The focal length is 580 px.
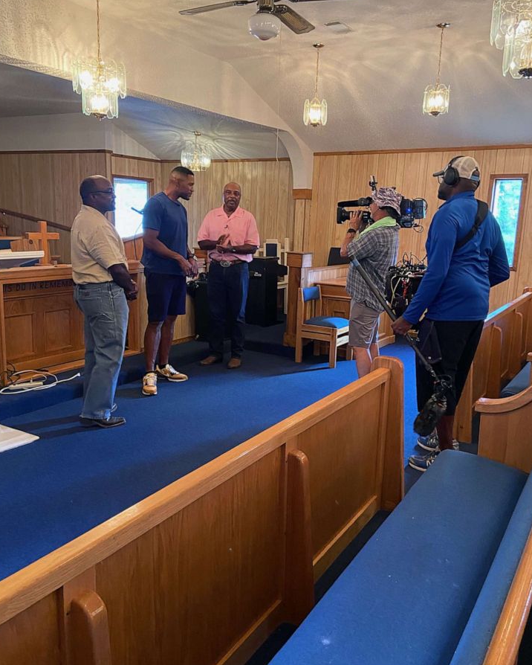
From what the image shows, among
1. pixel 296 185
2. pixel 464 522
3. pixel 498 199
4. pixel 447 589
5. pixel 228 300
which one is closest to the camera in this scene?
pixel 447 589

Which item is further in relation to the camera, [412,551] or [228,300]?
[228,300]

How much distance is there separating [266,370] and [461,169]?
8.82 feet

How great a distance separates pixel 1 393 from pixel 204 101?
347cm

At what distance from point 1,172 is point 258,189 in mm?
3959

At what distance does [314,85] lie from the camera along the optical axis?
19.6 feet

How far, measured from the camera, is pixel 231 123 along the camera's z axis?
7.32 m

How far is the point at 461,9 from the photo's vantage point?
4192mm

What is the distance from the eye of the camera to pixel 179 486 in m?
1.25

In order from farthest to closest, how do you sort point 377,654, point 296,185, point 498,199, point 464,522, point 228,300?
point 296,185, point 498,199, point 228,300, point 464,522, point 377,654

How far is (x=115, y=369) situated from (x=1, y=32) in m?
2.37

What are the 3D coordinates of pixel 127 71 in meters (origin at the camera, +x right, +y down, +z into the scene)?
(-1.14, -2.15, 4.78)

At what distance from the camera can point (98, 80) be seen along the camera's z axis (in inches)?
166

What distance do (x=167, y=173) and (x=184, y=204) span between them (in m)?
0.60

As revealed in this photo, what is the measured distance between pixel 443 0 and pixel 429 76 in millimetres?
1361

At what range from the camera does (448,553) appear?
61.6 inches

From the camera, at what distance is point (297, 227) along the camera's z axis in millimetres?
7632

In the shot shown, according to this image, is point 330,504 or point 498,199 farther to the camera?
point 498,199

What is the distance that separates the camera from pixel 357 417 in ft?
7.05

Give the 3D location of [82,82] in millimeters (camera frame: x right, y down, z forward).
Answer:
(-1314, -1789, 4164)

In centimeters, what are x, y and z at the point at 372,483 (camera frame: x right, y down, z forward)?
(45, 63, 240)

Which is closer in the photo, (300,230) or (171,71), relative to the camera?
(171,71)

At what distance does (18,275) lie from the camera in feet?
12.7
